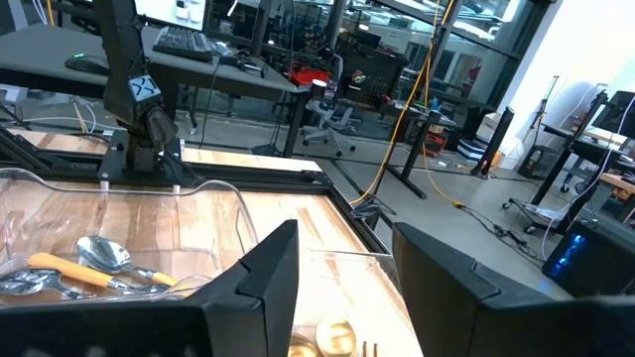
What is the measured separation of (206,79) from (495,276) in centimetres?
95.4

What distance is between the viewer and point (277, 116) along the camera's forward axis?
3601 mm

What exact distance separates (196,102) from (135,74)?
3.19 meters

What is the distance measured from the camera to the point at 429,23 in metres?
3.81

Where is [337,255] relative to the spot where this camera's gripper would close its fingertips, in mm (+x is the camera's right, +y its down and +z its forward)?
(12, 111, 425)

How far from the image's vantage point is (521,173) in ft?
16.81

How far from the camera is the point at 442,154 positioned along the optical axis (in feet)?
15.84

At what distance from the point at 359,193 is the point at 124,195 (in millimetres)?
2405

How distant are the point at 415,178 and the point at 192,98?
8.418ft

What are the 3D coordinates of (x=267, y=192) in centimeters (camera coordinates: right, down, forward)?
(-11.5, 3.1, 65.2)

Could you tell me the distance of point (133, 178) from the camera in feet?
1.73

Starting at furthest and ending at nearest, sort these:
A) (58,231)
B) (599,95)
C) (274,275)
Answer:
1. (599,95)
2. (58,231)
3. (274,275)

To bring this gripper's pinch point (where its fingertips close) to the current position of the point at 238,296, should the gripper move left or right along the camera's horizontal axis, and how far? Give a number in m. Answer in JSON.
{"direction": "left", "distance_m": 0.026}

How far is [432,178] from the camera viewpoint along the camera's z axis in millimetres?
3816

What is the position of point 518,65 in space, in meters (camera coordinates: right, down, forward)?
(2.902, -1.672, 4.743)

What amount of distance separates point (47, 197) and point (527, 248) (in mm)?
3297

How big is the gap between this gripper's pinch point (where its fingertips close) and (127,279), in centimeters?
35.5

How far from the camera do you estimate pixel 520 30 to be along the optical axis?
15.075ft

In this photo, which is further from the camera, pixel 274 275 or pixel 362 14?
pixel 362 14

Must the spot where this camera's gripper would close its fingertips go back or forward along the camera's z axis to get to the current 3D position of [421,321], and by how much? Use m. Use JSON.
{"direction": "back", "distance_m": 0.026}

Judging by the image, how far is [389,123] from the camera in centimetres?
388.9

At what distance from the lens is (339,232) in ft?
1.96

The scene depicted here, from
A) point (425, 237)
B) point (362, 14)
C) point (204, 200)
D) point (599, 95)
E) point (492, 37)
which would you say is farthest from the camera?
point (492, 37)

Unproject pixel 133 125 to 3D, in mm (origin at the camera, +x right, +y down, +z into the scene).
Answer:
(-293, -81, 489)

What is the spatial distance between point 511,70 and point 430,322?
225.99 inches

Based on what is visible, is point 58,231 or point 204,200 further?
point 204,200

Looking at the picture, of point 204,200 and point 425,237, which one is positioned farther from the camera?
point 204,200
